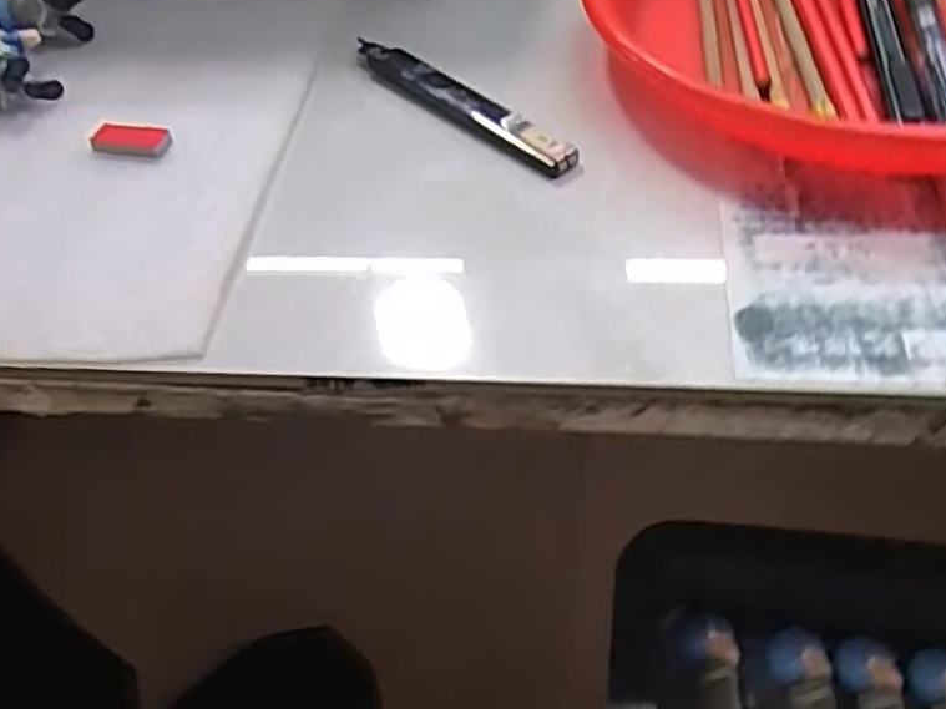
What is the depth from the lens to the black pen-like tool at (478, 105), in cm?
40.6
